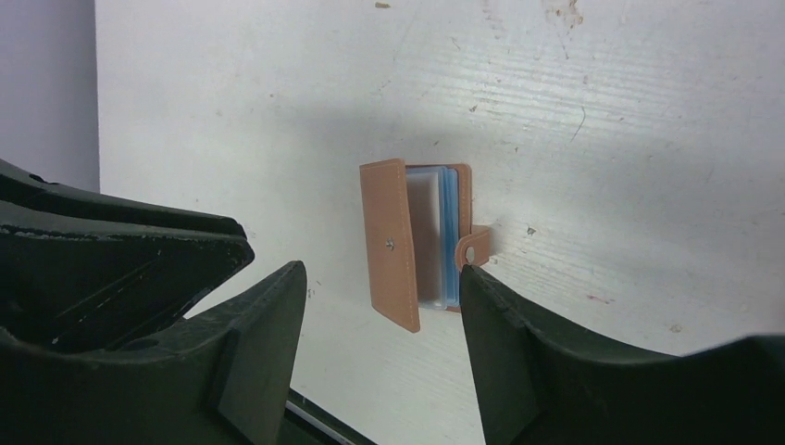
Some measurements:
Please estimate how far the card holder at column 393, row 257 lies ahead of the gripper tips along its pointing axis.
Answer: Close to 70 millimeters.
